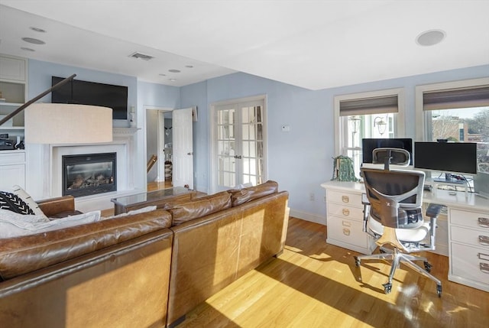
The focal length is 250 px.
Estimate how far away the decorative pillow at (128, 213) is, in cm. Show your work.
Opposite edges: (100, 219), (157, 207)
Real size ≈ 40.0 cm
Size in pixels = √((157 − 100)² + (219 − 207)²) = 58 px
Depth = focal length × real size / size in pixels = 250 × 40.0 / 58 = 172.4 cm
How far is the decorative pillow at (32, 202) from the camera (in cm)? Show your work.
Opposite edges: (14, 186), (45, 218)
Real size ≈ 41.5 cm
Size in pixels = √((45 − 14)² + (218 − 186)²) = 45 px
Depth = focal length × real size / size in pixels = 250 × 41.5 / 45 = 230.6 cm
